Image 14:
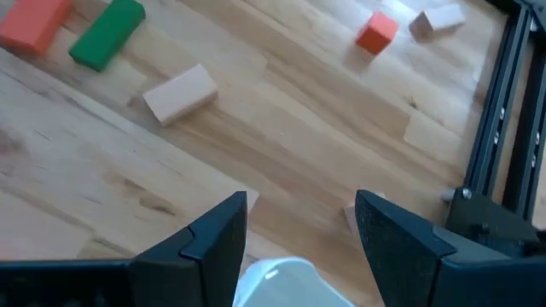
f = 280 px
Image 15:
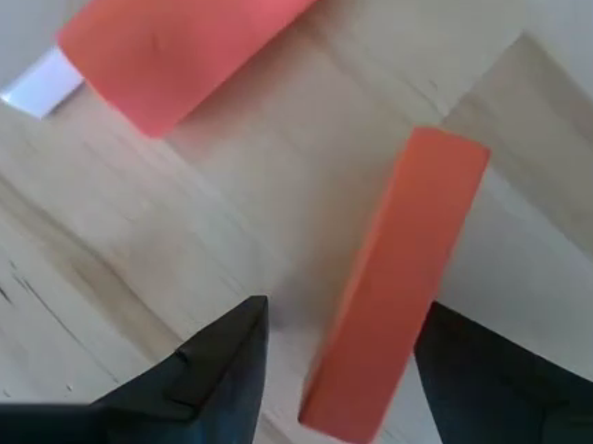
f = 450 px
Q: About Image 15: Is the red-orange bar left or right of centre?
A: right
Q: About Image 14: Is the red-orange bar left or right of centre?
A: left
